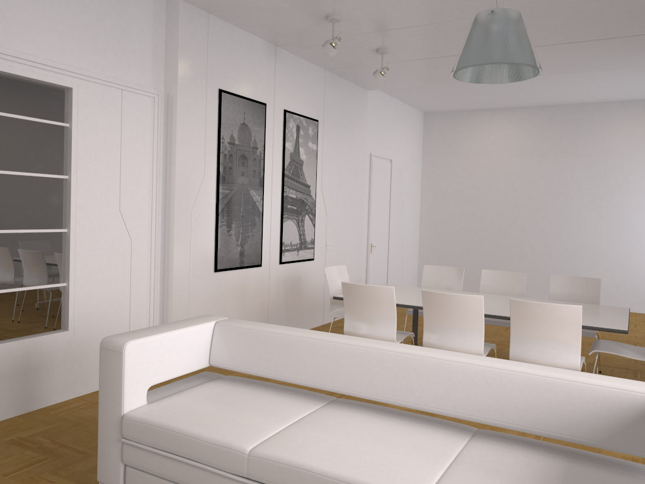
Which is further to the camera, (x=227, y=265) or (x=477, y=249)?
(x=477, y=249)

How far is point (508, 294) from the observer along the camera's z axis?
5933 mm

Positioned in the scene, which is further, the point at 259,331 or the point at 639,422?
the point at 259,331

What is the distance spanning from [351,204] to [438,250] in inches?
136

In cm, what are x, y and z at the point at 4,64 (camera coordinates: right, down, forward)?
(-213, -111, 374)

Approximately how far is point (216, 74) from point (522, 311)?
3.49 m

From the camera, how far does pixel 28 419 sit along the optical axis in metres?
3.87

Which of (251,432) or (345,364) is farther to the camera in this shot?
(345,364)

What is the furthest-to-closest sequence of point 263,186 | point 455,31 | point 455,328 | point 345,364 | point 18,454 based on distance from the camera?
point 263,186 → point 455,31 → point 455,328 → point 18,454 → point 345,364

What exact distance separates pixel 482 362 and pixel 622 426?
0.58 meters

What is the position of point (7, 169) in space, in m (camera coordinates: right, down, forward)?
(-2.16, -0.42, 3.84)

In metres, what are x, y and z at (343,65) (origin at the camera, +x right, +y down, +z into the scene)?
(0.26, -2.05, 6.95)

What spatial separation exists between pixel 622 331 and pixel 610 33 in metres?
3.06

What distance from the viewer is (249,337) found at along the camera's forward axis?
3.09 metres

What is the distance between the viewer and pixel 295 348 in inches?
116

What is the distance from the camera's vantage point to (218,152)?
5.43m

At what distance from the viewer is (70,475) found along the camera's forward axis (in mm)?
3095

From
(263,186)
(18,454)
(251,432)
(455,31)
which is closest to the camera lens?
(251,432)

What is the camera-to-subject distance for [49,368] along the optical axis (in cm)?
414

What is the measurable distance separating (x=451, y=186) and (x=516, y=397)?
340 inches

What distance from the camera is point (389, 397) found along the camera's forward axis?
8.71 feet

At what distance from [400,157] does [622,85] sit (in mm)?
3595

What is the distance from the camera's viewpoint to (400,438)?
2.44 metres
